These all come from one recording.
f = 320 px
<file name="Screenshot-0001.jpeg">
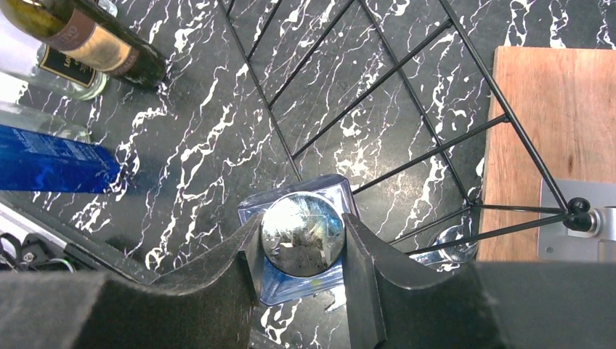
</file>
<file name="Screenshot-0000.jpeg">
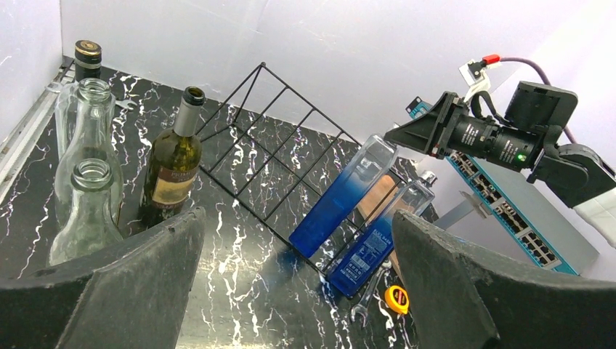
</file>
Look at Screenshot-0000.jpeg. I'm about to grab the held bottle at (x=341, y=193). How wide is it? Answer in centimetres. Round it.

6

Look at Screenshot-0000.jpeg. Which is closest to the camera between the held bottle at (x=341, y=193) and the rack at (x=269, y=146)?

held bottle

